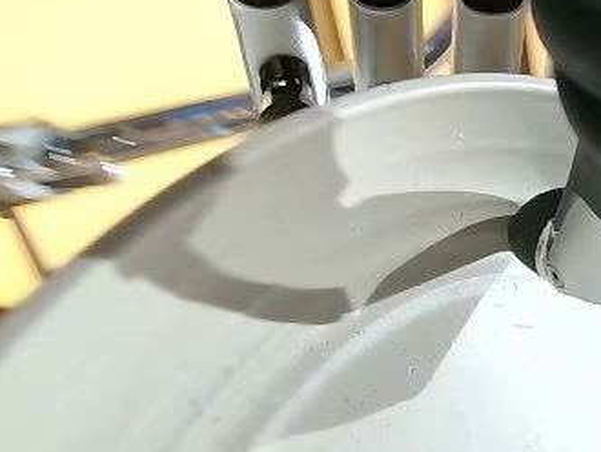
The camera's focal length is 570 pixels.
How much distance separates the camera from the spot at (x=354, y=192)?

About 99 millimeters from the camera.

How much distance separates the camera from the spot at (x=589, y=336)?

About 131 millimeters from the camera.

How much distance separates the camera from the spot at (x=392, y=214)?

About 107 millimeters from the camera.

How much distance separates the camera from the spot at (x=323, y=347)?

About 115 millimeters from the camera.

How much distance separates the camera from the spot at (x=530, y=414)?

About 122 millimeters from the camera.

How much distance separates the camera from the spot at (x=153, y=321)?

About 89 millimeters from the camera.

